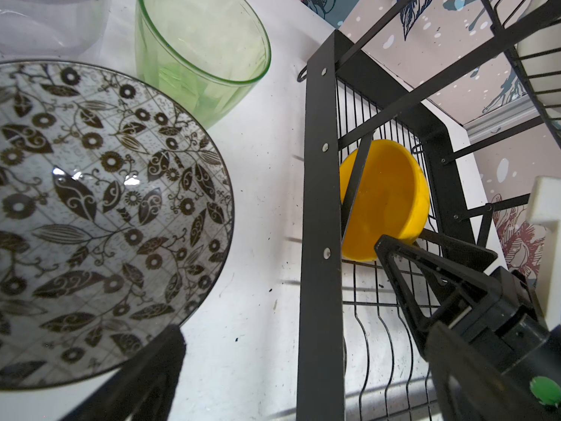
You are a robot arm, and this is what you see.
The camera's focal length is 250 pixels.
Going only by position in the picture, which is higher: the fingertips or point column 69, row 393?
The fingertips
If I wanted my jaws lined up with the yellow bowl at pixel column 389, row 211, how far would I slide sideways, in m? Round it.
right 0.08
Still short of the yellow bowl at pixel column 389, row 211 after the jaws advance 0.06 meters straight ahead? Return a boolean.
True
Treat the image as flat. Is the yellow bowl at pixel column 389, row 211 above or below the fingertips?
Above
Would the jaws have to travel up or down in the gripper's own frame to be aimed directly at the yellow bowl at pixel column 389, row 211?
down
